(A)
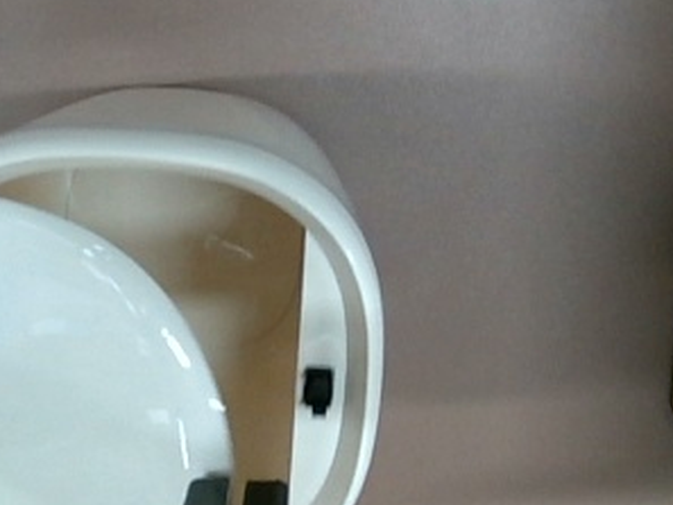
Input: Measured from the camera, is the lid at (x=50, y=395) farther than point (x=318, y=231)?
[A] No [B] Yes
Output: A
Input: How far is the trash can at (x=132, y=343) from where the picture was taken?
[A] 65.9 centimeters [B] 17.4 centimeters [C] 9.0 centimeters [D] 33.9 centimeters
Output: B
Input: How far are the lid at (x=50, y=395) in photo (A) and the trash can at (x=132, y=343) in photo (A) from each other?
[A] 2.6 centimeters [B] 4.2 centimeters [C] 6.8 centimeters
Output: A
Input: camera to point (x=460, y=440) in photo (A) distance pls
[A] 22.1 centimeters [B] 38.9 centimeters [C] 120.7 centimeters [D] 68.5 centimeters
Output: B
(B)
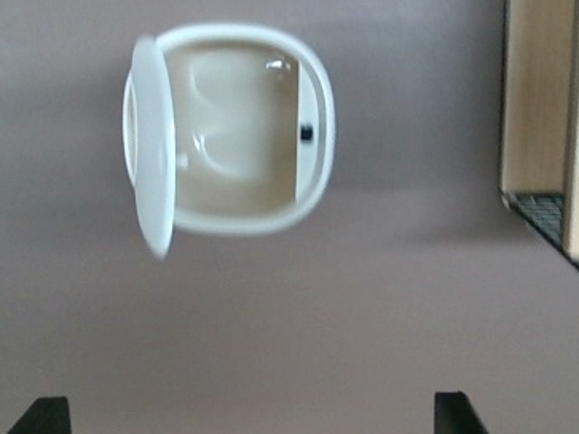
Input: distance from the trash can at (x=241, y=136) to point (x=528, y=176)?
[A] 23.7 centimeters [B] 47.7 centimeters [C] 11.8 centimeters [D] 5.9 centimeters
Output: A
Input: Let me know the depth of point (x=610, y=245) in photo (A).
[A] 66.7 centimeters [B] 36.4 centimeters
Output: B
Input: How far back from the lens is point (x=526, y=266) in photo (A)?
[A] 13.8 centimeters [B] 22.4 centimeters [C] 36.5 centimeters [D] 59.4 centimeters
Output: C
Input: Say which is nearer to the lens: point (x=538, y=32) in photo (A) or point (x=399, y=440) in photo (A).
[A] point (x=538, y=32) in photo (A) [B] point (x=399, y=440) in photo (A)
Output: A
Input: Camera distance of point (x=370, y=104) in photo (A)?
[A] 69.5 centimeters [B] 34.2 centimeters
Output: B
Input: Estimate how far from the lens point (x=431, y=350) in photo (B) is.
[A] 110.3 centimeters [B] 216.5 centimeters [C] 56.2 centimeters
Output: C
